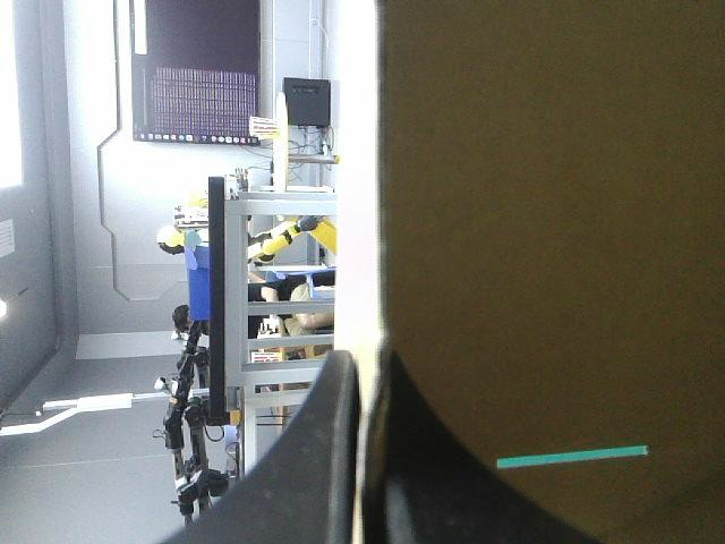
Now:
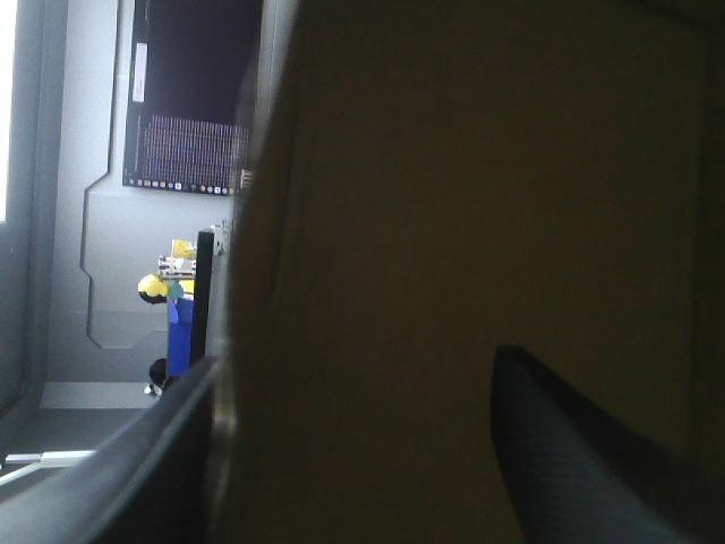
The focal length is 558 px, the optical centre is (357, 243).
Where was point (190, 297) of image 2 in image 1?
[207, 244]
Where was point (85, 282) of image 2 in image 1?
[107, 238]
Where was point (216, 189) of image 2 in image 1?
[228, 139]
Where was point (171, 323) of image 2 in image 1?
[190, 270]
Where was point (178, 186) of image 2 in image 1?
[189, 138]
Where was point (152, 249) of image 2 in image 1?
[169, 202]
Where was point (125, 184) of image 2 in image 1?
[136, 139]
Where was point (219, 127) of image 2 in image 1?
[224, 75]
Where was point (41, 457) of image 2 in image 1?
[78, 402]
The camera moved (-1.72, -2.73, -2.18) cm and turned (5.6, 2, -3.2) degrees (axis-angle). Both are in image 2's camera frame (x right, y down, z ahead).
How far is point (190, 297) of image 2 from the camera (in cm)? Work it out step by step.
In image 1: (207, 244)
Lens distortion: small
Corrected for the turn = (207, 244) rotated by (-5.6, -2, 3.2) degrees = (184, 290)
Parallax in y = 290 - 297 = -7 px, too small to triangulate
Estimated depth: about 212.5 cm
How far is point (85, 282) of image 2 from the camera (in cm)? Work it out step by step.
In image 1: (107, 238)
Lens distortion: small
Corrected for the turn = (107, 238) rotated by (-5.6, -2, 3.2) degrees = (82, 278)
Parallax in y = 278 - 282 = -4 px, too small to triangulate
Estimated depth: about 437.9 cm
